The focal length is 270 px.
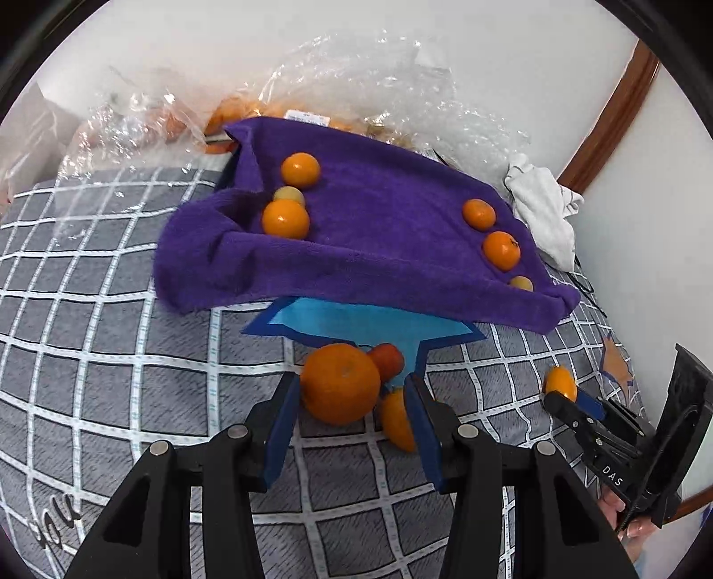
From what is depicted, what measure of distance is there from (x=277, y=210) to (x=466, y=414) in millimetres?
181

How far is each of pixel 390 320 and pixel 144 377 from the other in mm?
153

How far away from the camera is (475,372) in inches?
7.18

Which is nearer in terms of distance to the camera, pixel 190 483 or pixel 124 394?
pixel 190 483

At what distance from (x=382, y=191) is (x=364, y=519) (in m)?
0.28

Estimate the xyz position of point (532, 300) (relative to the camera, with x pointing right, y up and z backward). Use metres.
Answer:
(0.161, 0.008, -0.206)

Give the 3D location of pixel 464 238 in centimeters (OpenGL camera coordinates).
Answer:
(12.2, 7.6, -27.2)

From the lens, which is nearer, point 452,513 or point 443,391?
point 452,513

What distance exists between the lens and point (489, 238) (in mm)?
255

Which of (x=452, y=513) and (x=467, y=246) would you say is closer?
(x=452, y=513)

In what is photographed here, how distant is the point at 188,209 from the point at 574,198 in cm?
51.5

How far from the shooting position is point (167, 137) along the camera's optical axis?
185 mm

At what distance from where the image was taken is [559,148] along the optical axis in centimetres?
42.6

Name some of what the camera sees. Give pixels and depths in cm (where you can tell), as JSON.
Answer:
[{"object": "oval orange", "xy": [397, 421], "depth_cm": 12.5}, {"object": "purple towel", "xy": [379, 250]}, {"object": "small red fruit", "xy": [387, 358], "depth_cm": 14.5}, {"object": "large orange", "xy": [341, 383], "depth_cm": 11.9}]

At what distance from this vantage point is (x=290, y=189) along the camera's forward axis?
186mm

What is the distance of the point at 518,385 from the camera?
0.19 metres

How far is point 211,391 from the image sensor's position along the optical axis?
0.12 meters

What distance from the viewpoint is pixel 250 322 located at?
0.15 metres
